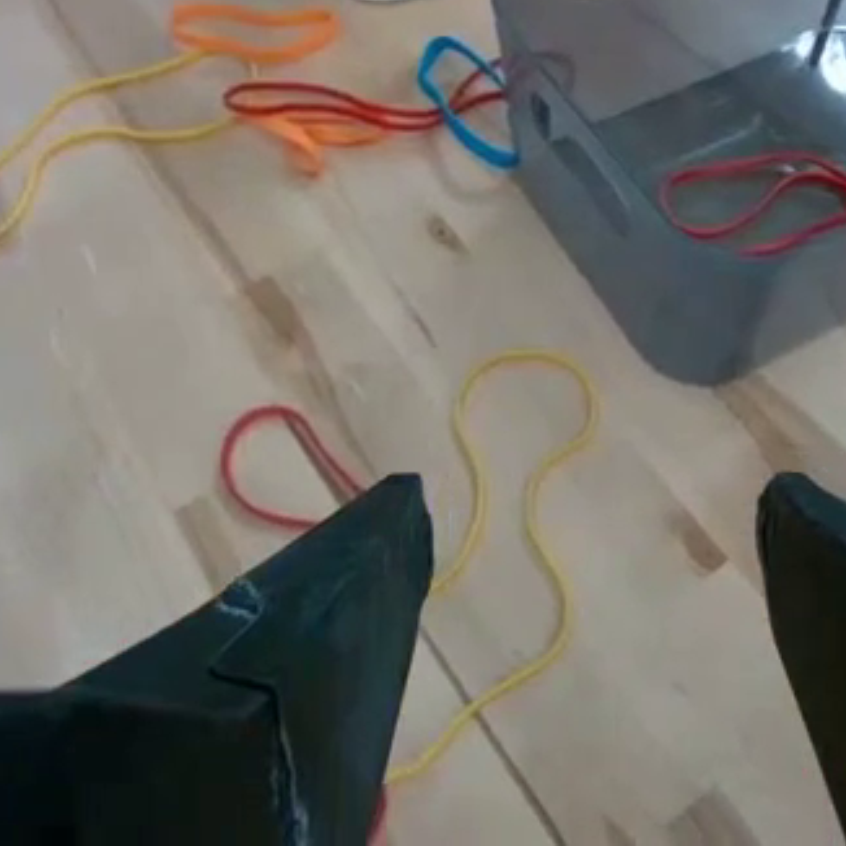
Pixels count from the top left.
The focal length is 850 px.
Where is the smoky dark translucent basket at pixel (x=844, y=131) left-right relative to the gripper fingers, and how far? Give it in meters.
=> 0.116 right
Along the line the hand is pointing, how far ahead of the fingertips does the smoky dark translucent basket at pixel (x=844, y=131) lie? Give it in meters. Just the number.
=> 0.256
